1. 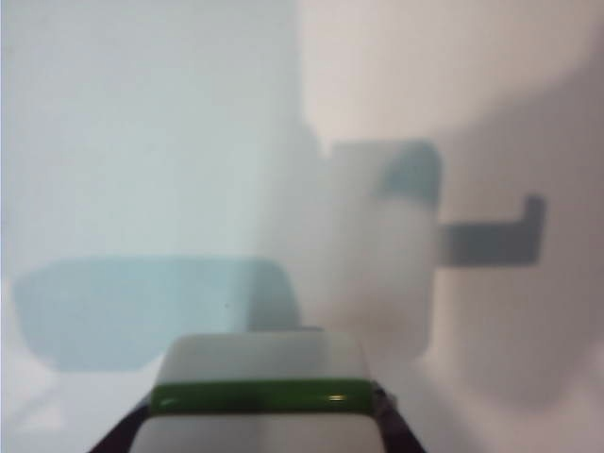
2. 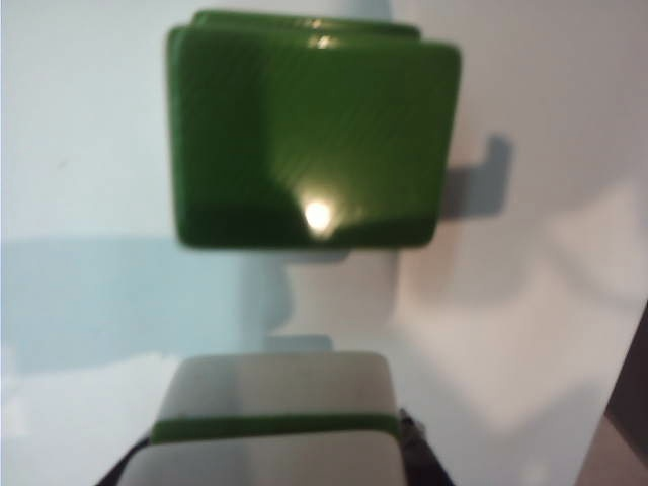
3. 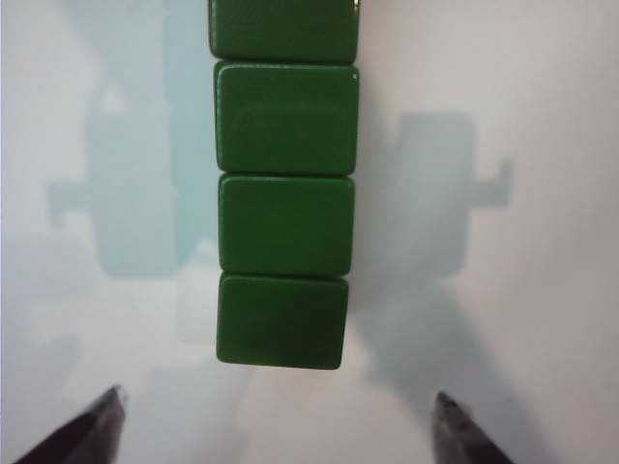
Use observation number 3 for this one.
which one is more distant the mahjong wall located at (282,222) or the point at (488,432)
The point at (488,432)
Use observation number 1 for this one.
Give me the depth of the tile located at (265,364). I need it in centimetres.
9.0 cm
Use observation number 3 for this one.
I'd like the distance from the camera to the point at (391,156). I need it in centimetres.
18.1 cm
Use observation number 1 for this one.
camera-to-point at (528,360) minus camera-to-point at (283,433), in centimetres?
5.9 cm
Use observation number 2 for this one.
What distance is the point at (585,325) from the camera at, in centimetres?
14.9 cm
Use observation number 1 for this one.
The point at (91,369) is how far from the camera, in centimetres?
12.9 cm
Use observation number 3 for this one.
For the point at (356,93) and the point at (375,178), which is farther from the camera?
The point at (375,178)
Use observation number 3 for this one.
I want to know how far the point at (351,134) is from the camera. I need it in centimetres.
13.5 cm
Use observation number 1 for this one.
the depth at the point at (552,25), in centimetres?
10.8 cm
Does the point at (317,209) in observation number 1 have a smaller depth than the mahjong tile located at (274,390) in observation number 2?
No
